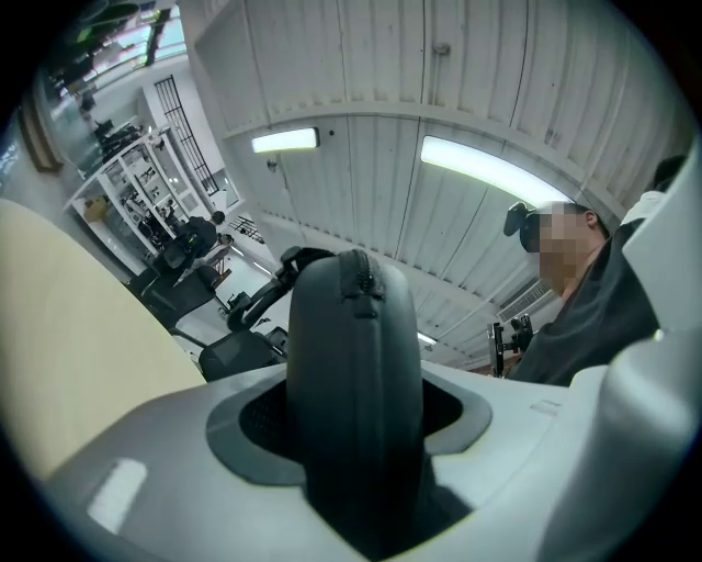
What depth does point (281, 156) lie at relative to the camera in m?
2.11

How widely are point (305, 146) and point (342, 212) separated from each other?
44.32 inches

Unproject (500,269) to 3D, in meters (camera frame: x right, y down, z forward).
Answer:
(1.781, -0.125, 1.574)

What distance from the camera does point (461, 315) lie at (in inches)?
100.43

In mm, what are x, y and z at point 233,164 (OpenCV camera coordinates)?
(-2408, -2375, 2549)

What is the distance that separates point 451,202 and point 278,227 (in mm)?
3692

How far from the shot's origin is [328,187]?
2.17 m

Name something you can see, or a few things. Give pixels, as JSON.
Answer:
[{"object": "case", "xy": [353, 372]}, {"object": "table", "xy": [66, 328]}]

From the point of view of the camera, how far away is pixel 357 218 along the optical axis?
235.7 centimetres

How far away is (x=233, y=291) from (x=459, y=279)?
7.06 metres

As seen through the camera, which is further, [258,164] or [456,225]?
[258,164]

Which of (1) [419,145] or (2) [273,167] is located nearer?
(1) [419,145]

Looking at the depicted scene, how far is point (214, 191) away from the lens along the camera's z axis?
6456 millimetres

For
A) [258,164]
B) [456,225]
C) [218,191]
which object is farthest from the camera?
[218,191]

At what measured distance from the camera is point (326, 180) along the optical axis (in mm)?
2097

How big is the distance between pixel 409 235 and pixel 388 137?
3.860 feet

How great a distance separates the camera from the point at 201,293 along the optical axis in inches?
46.84

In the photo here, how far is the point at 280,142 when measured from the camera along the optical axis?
1.48 metres
